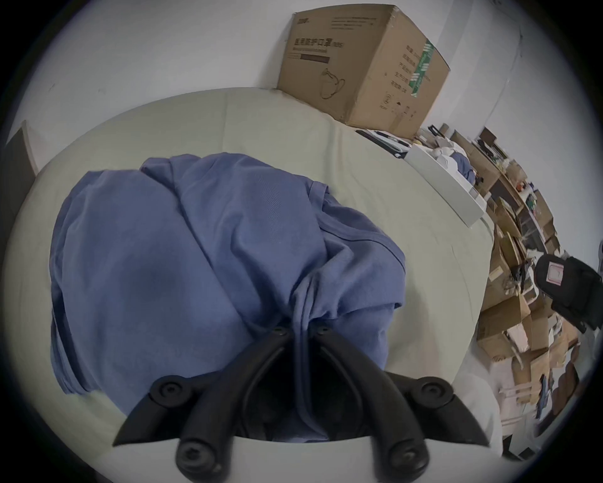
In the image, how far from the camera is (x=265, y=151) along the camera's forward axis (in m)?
0.266

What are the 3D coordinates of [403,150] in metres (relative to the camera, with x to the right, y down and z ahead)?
(0.312, -0.282, 0.444)

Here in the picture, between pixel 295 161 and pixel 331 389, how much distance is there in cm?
28.4

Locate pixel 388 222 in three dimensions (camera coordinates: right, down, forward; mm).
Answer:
(126, -29, 240)

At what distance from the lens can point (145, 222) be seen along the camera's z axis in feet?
0.378

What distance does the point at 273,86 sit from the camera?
72.5 centimetres

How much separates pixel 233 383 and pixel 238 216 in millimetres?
108

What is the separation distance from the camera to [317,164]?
27.7 cm

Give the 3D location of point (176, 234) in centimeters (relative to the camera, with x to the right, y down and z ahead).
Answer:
(-9.8, -0.6, 11.8)

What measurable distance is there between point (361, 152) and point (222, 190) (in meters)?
0.348

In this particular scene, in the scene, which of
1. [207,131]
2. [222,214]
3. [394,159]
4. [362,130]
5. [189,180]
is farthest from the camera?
[362,130]

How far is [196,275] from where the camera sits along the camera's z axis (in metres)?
0.106

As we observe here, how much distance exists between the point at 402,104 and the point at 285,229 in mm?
766

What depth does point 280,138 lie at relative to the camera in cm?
31.0

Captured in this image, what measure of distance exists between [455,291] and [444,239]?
0.354 feet

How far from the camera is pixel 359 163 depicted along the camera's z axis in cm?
32.6

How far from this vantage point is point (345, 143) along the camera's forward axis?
0.374 m

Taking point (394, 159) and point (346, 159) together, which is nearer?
point (346, 159)

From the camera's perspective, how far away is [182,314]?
0.298 feet

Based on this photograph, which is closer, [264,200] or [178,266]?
[178,266]

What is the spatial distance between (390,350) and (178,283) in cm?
18.7

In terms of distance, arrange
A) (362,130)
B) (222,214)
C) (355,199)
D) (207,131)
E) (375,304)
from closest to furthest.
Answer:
(375,304) → (222,214) → (355,199) → (207,131) → (362,130)

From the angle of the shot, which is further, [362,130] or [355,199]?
[362,130]
